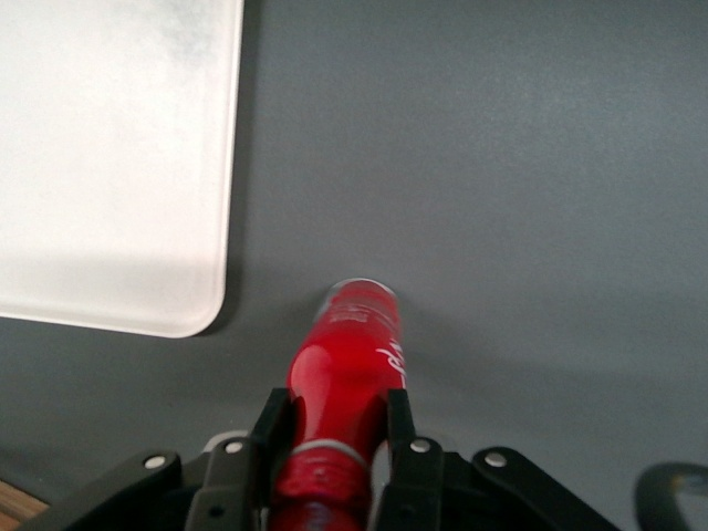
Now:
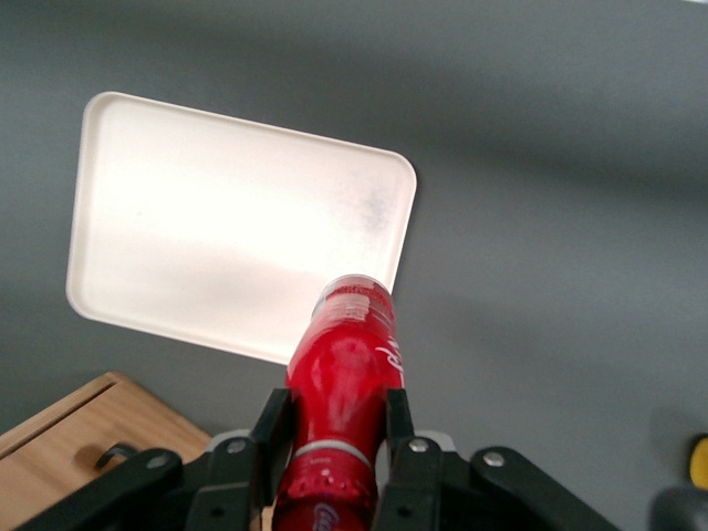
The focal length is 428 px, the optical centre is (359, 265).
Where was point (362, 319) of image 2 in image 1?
moved
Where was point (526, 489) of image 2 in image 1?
on the gripper
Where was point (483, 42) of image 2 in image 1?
out of view
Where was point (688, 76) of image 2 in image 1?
out of view
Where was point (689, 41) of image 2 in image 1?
out of view
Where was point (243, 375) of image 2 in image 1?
[9, 353]
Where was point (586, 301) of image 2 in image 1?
[594, 150]
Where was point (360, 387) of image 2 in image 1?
moved
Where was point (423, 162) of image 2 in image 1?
out of view
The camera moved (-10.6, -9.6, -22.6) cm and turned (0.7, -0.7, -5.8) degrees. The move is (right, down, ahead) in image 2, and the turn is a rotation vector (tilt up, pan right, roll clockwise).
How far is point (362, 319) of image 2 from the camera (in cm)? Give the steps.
Same point in image 1: it moved, so can't triangulate
Depth by eye: about 19.4 cm
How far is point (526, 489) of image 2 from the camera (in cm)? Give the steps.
Same point in image 1: it moves with the camera, so can't triangulate
Depth by eye: about 8.9 cm
